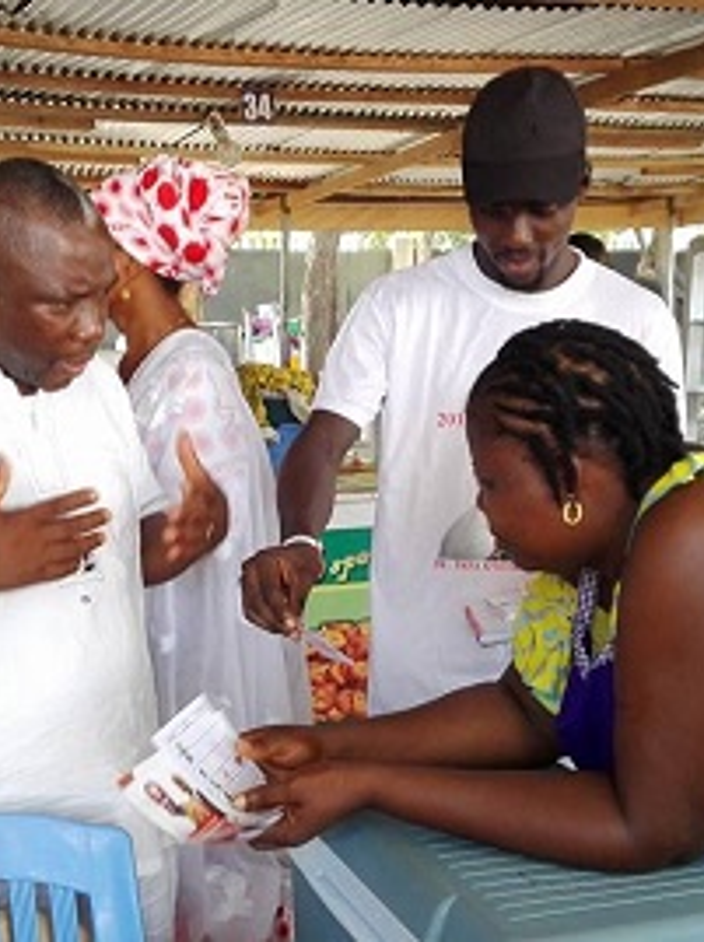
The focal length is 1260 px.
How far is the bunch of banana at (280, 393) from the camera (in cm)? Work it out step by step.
Edge pixels: (240, 385), (315, 385)
Real size ≈ 34.8 cm
Size in pixels = 315 - 240 = 75 px
Depth = focal length · real size / size in pixels = 1260 · 34.8 / 75 = 584.6 cm
